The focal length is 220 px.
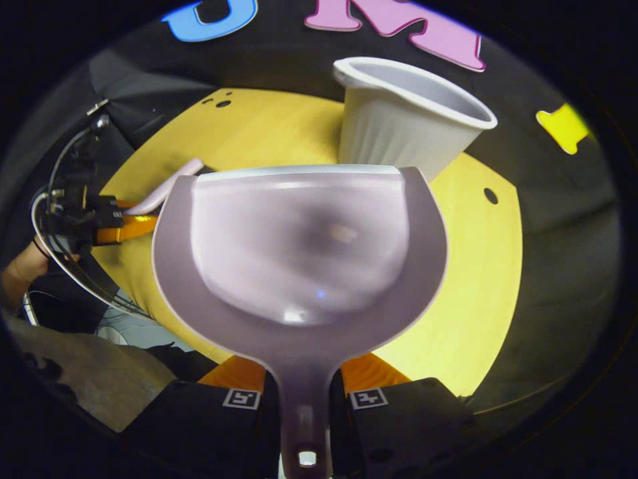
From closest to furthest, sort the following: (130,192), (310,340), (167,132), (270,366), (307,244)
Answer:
(270,366), (310,340), (307,244), (130,192), (167,132)

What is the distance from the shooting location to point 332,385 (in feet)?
0.26

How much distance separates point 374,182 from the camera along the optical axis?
0.17 m

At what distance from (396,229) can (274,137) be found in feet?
1.36

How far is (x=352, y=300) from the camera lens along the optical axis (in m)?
0.15

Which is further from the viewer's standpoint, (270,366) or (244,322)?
(244,322)

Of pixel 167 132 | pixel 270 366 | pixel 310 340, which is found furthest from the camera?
pixel 167 132

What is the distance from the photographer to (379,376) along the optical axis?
0.271 feet

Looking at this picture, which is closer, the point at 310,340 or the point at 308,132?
the point at 310,340

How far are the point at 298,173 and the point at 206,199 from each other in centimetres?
8.4

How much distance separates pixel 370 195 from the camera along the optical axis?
168 mm

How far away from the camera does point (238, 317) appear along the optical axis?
0.14 metres

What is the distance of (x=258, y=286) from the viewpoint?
0.15 meters

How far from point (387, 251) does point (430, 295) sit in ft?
0.19

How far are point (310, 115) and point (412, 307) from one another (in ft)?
1.87

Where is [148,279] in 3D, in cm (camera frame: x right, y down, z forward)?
(-31.0, 8.3, 29.1)

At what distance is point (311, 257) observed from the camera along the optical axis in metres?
0.16

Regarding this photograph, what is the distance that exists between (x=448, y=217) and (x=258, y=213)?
0.35m

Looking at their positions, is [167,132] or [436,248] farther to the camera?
[167,132]

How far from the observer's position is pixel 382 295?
0.15m

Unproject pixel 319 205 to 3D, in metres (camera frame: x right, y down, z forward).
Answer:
(0.001, -0.031, 0.167)

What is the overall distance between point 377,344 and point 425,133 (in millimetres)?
245

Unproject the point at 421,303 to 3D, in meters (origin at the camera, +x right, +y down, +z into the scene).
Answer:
(0.065, 0.044, 0.116)
